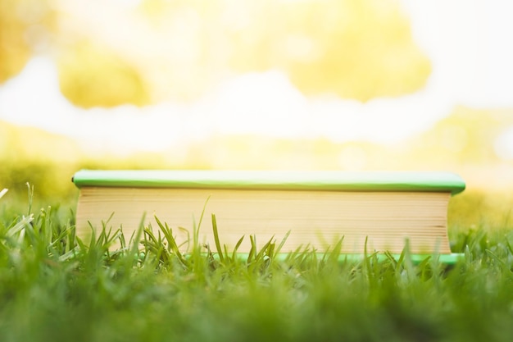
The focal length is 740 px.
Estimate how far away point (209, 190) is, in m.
0.292
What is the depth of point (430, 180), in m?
0.288
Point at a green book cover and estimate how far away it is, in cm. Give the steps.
Location: (276, 180)
Edges: (73, 180), (463, 183)
Apparent span = √((463 - 73)² + (183 - 180)²) = 390 px
Actual span ≈ 15.3 cm
Distance from the camera = focal length × actual span / apparent span = 740 × 15.3 / 390 = 29.0 cm
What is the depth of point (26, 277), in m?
0.213
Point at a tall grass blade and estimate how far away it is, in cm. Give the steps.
Location: (217, 239)
Edges: (212, 214), (222, 262)
Apparent span = √((222 - 212)² + (262 - 214)²) = 49 px
Actual span ≈ 1.7 cm
Distance from the camera = focal length × actual span / apparent span = 740 × 1.7 / 49 = 25.7 cm
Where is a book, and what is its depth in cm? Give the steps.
Location: (276, 206)
Edges: (79, 199), (447, 212)
Apparent span = √((447 - 79)² + (212 - 199)²) = 368 px
Actual span ≈ 14.6 cm
Distance from the camera = focal length × actual span / apparent span = 740 × 14.6 / 368 = 29.4 cm
